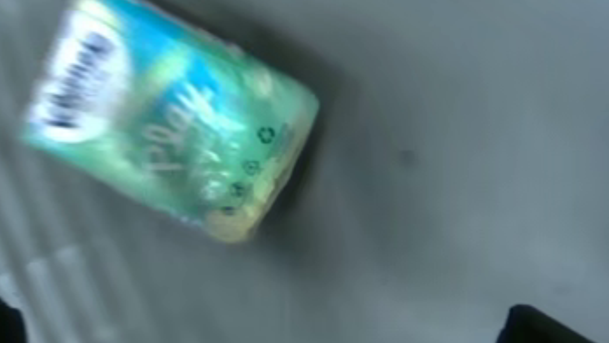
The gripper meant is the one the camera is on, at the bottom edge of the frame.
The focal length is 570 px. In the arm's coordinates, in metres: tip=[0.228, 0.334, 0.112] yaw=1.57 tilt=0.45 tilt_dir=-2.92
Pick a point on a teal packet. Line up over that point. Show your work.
Teal packet: pixel (161, 111)
Going straight down, the gripper lands at: (283, 231)
Gap right in the image ≈ -0.032 m
Gap up in the image ≈ 0.038 m
Image right, in the arm's axes = (cos(yaw), sin(yaw)) = (cos(1.57), sin(1.57)) = (0.001, 1.000)
Image up, in the arm's axes = (-sin(yaw), cos(yaw)) = (-1.000, 0.001)
Move = gap right × image right + gap up × image up = -0.032 × (0.001, 1.000) + 0.038 × (-1.000, 0.001) = (-0.038, -0.032) m
Target = tip + move = (0.228, 0.334) + (-0.038, -0.032) = (0.190, 0.302) m
Distance to move = √((-0.038)² + (-0.032)²) = 0.050 m
Lined up to begin with (within 0.02 m)? 0.050 ≥ 0.02, so no
